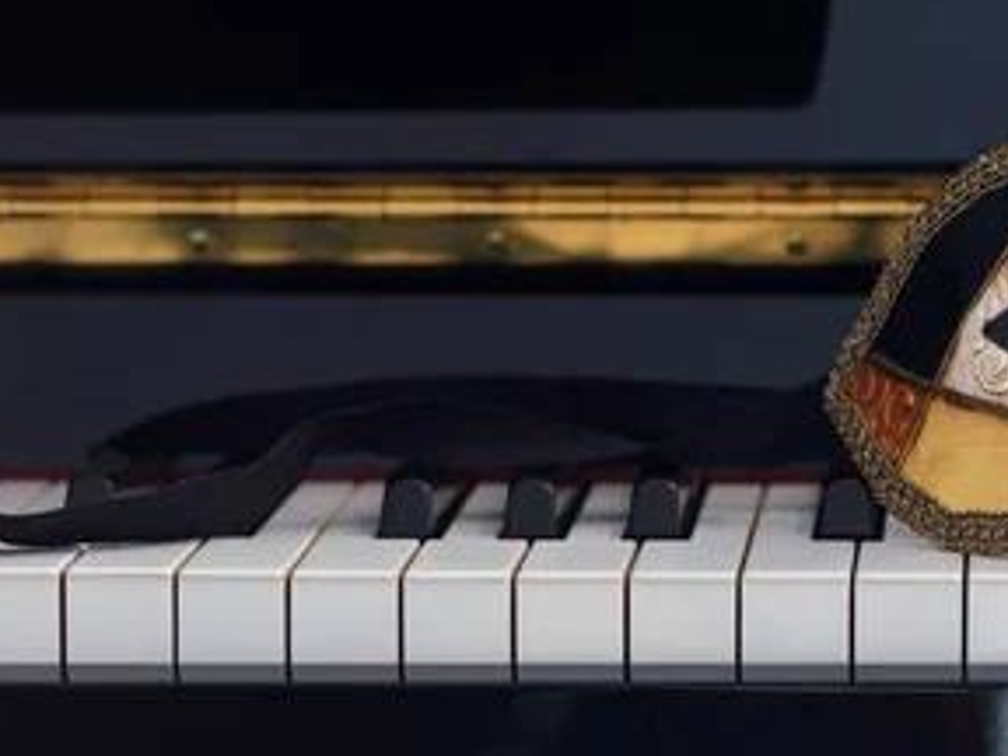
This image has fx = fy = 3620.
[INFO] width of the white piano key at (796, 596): 2.3 cm
